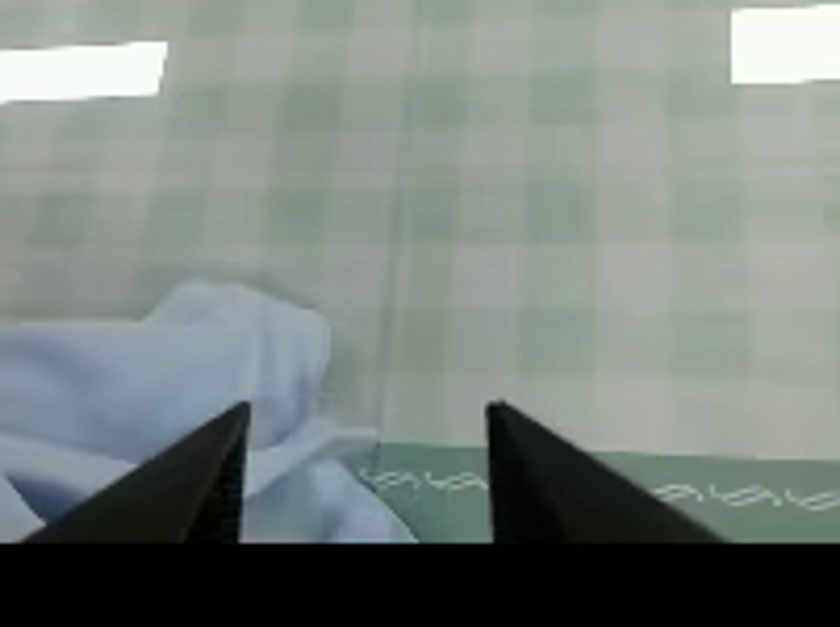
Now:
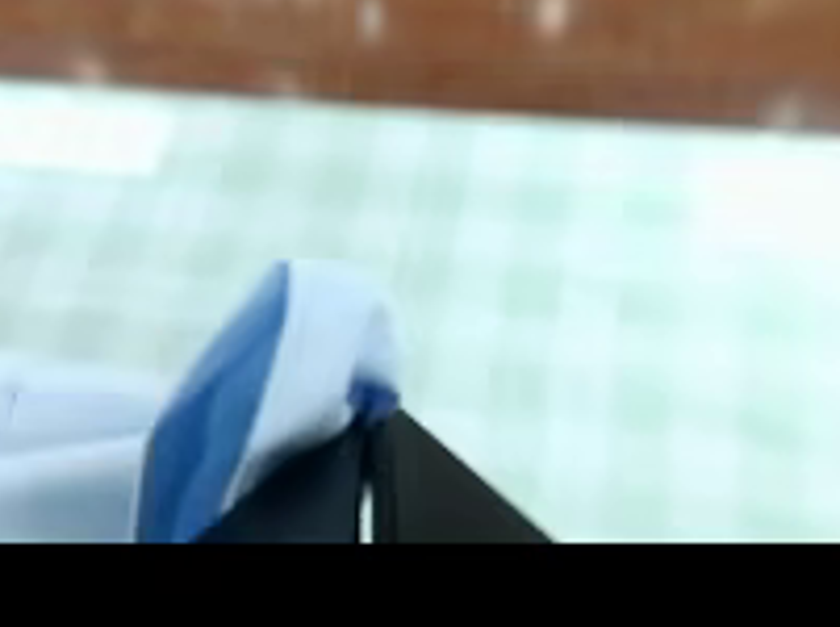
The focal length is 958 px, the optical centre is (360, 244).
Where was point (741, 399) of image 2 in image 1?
[837, 183]
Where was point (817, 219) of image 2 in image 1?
out of view
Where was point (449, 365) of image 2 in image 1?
[482, 194]
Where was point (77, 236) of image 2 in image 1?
[44, 113]
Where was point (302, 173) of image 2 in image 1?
[289, 8]
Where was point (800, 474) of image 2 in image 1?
out of view
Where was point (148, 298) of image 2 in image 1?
[131, 170]
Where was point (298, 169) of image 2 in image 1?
[284, 4]
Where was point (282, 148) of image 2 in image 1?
out of view
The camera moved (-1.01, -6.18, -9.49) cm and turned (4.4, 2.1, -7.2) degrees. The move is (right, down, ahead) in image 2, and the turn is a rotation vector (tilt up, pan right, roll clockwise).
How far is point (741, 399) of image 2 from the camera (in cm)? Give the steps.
In image 1: (837, 183)
Lens distortion: small
Corrected for the turn = (837, 183) rotated by (-4.4, -2.1, 7.2) degrees = (793, 314)
Parallax in y = 314 − 399 = -85 px
Pixels from centre = 314 − 244 = 70 px
Depth = (focal length × move down − pixels from centre × move ahead) / parallax = (958 × (-6.18) − 70 × (-9.49)) / (-85) = (-5920.44 − (-664.3)) / (-85) = -5256.14 / (-85) = 61.8 cm
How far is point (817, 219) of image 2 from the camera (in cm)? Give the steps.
In image 1: out of view, so can't triangulate
Estimated depth ≈ 68.4 cm
